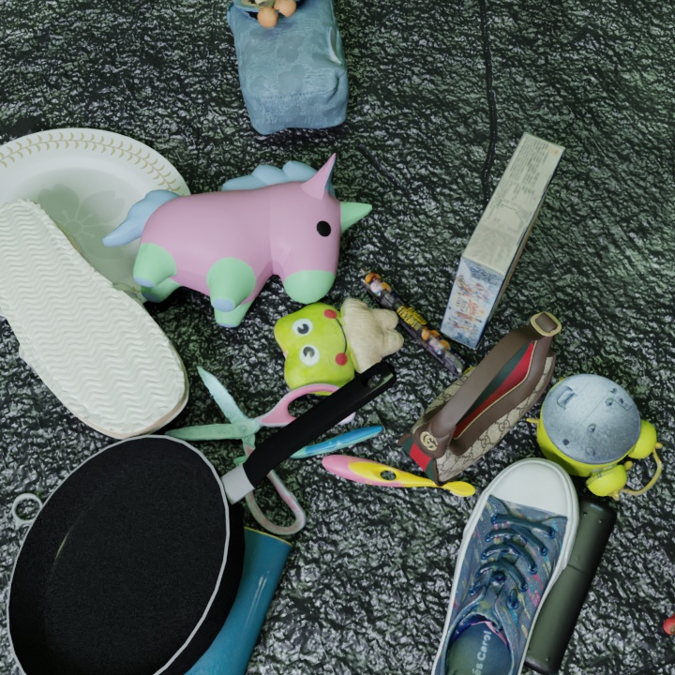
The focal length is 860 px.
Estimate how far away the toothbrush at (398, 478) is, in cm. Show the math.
Edges: (322, 462), (474, 494)
Physical size parallel to the image plane ≈ 13.5 cm
Size in the image = sqrt((474 - 322)^2 + (494 - 462)^2) = 155 px
Depth = focal length * physical size / size in the image = 860 * 13.5 / 155 = 74.9 cm
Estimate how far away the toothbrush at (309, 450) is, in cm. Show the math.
Edges: (235, 464), (383, 428)
Physical size parallel to the image plane ≈ 13.4 cm
Size in the image = sqrt((383 - 235)^2 + (464 - 428)^2) = 152 px
Depth = focal length * physical size / size in the image = 860 * 13.4 / 152 = 75.8 cm
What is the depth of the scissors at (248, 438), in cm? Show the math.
Edges: (311, 383), (275, 535)
Physical size parallel to the image plane ≈ 13.5 cm
Size in the image = sqrt((311 - 275)^2 + (535 - 383)^2) = 156 px
Depth = focal length * physical size / size in the image = 860 * 13.5 / 156 = 74.4 cm
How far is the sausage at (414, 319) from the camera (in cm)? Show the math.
Edges: (364, 274), (463, 371)
Physical size parallel to the image plane ≈ 13.1 cm
Size in the image = sqrt((463 - 364)^2 + (371 - 274)^2) = 139 px
Depth = focal length * physical size / size in the image = 860 * 13.1 / 139 = 81.1 cm
